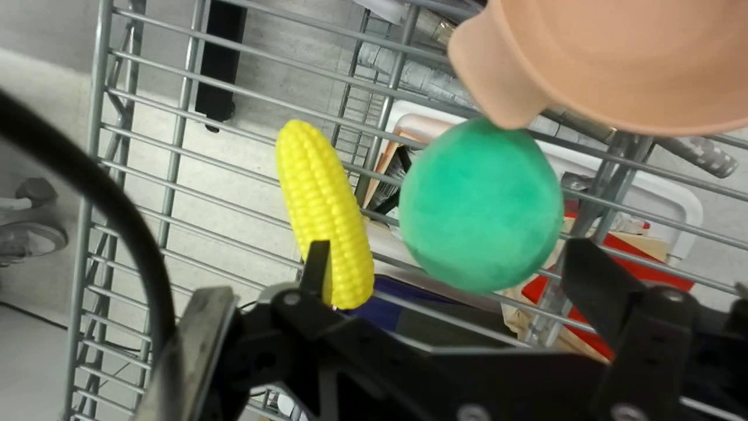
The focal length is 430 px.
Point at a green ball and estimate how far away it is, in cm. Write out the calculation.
Pixel: (480, 207)
Edges: (432, 141), (529, 277)
Size in the image = sqrt((529 - 432)^2 + (277 - 141)^2) = 167 px
True size ≈ 6.8 cm
Distance = focal length * true size / size in the image = 430 * 6.8 / 167 = 17.5 cm
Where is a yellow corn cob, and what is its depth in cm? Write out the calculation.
Pixel: (324, 217)
Edges: (294, 119), (355, 308)
Size in the image = sqrt((355 - 294)^2 + (308 - 119)^2) = 199 px
True size ≈ 9.4 cm
Distance = focal length * true size / size in the image = 430 * 9.4 / 199 = 20.3 cm
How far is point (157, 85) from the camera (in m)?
0.978
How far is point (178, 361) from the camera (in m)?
0.092
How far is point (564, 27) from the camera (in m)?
0.168
